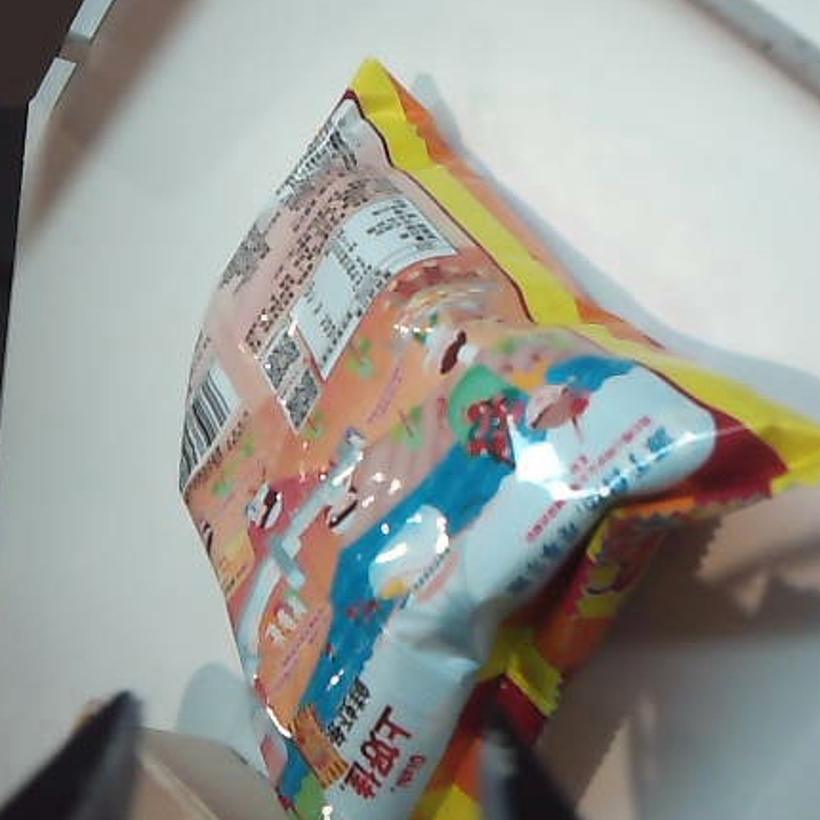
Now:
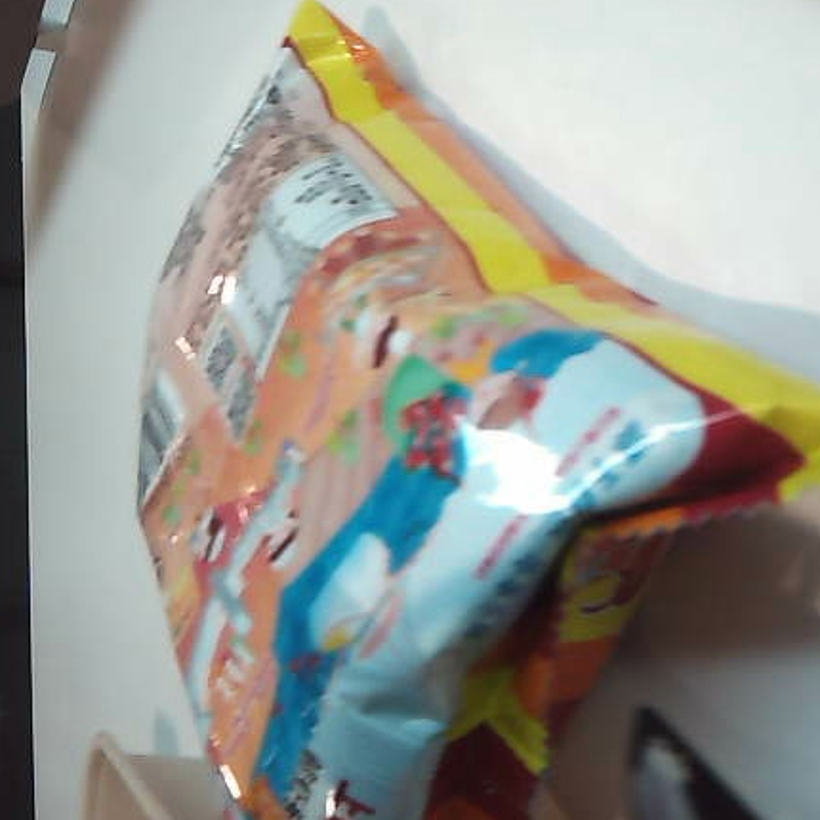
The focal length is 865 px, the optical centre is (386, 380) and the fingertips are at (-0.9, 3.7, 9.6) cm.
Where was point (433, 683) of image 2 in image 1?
[477, 627]
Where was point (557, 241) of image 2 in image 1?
[583, 289]
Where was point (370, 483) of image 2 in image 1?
[432, 464]
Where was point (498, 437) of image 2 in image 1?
[550, 433]
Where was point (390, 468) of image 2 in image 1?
[452, 453]
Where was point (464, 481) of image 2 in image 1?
[519, 465]
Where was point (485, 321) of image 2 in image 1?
[539, 343]
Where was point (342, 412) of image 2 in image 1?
[407, 408]
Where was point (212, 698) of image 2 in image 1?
[262, 643]
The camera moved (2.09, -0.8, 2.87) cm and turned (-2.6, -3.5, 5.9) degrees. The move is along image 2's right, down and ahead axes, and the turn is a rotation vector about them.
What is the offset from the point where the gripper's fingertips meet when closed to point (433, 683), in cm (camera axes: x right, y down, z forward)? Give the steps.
In image 1: (477, 627)
Lens distortion: small
Without the rotation = (477, 627) rotated by (2.6, 3.5, -5.9) degrees = (552, 574)
Parallax in x = 552 - 433 = 119 px
Pixels from centre = 552 - 386 = 166 px
Depth = (focal length × move right - pixels from centre × move ahead) / parallax = (865 × 2.09 - 166 × 2.87) / 119 = (1807.85 - 476.42) / 119 = 1331.43 / 119 = 11.2 cm
Right of the camera = (x - centre x) × depth / focal length = (433 - 386) × 11.2 / 865 = 0.6 cm
Down from the camera = (y - centre y) × depth / focal length = (683 - 380) × 11.2 / 865 = 3.9 cm
From the fingertips = (right, down, depth) - fingertips = (0.6, 3.9, 11.2) - (-0.9, 3.7, 9.6) = (1.5, 0.2, 1.6) cm
Would closing now pinch that exact spot? maybe
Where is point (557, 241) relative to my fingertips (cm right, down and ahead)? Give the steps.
In image 1: (583, 289)
Lens distortion: small
Without the rotation = (583, 289) rotated by (2.6, 3.5, -5.9) degrees = (628, 224)
Parallax in x = 628 - 557 = 71 px
Pixels from centre = 628 - 386 = 242 px
Depth = (focal length × move right - pixels from centre × move ahead) / parallax = (865 × 2.09 - 242 × 2.87) / 71 = (1807.85 - 694.54) / 71 = 1113.31 / 71 = 15.7 cm
Right of the camera = (x - centre x) × depth / focal length = (557 - 386) × 15.7 / 865 = 3.1 cm
Down from the camera = (y - centre y) × depth / focal length = (241 - 380) × 15.7 / 865 = -2.5 cm
From the fingertips = (right, down, depth) - fingertips = (3.1, -2.5, 15.7) - (-0.9, 3.7, 9.6) = (4.0, -6.2, 6.1) cm
Would closing now pinch that exact spot? no
